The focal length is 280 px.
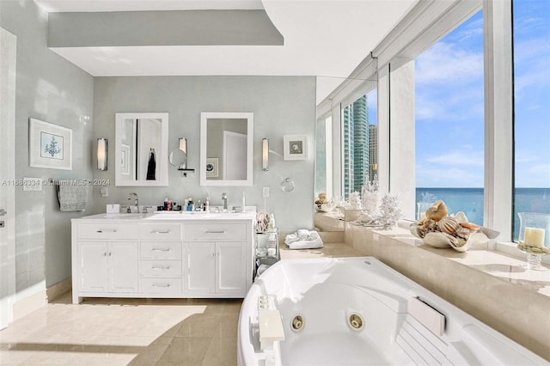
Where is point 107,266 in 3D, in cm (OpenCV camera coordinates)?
(-157, 79, 261)

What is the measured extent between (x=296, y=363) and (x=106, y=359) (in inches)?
48.6

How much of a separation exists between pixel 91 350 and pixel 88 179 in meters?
1.94

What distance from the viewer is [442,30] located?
6.98 ft

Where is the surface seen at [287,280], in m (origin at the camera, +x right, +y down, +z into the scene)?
(0.09, 0.69, 1.96)

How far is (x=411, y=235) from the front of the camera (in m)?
2.08

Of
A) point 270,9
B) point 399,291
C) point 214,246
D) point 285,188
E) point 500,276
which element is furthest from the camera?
point 285,188

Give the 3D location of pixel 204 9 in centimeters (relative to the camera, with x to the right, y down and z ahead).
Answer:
(-65, -159, 254)

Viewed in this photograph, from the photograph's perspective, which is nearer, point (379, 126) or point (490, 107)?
point (490, 107)

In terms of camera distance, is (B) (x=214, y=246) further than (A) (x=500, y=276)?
Yes

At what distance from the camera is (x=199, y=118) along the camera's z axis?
10.5 ft

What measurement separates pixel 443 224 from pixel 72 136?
346 centimetres

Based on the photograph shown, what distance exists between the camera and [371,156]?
9.53 ft

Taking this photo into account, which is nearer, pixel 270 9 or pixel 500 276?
pixel 500 276

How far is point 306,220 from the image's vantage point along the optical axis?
10.5 ft

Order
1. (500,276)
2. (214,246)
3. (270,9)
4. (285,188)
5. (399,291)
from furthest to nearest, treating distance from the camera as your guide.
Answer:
1. (285,188)
2. (214,246)
3. (270,9)
4. (399,291)
5. (500,276)

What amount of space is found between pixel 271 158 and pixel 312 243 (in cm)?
107

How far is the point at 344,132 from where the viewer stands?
3070mm

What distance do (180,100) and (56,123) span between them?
4.00 feet

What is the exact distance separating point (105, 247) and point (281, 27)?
99.4 inches

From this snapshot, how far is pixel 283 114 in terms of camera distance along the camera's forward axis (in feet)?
10.4

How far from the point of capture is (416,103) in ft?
8.13

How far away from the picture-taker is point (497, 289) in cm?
117
